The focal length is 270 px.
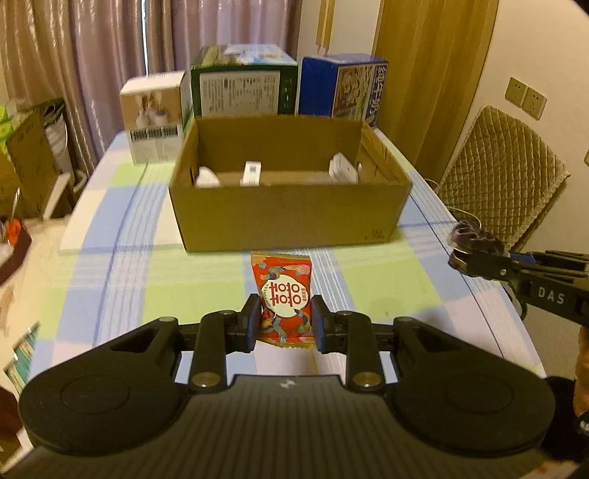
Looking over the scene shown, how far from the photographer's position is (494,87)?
0.703 metres

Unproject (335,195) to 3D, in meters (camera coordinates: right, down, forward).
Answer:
(0.065, -0.052, 0.363)

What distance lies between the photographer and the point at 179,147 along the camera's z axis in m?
0.563

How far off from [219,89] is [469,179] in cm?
91.9

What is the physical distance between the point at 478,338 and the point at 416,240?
0.714 ft

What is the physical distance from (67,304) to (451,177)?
123.6 cm

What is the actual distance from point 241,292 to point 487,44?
1175 mm

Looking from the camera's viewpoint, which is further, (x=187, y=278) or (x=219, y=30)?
(x=219, y=30)

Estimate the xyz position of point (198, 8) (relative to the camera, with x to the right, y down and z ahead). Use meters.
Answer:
(-0.455, -1.164, 1.005)

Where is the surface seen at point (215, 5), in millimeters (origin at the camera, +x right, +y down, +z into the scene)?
(-368, -1168, 1005)

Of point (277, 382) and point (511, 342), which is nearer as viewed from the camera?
point (277, 382)

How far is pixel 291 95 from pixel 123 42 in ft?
4.054

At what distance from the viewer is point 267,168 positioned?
56.8cm

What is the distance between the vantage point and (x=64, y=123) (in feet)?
3.422

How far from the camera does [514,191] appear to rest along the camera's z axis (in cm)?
66.9

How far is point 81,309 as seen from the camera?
317 mm

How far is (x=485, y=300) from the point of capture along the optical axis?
1.257 ft

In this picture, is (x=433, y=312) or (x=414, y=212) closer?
(x=433, y=312)

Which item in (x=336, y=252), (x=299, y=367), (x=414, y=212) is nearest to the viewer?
(x=299, y=367)

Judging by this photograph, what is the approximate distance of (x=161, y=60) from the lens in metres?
1.140

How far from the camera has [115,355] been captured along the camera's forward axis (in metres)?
0.062

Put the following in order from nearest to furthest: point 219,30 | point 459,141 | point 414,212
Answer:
1. point 414,212
2. point 459,141
3. point 219,30

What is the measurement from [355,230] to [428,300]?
6.46 inches
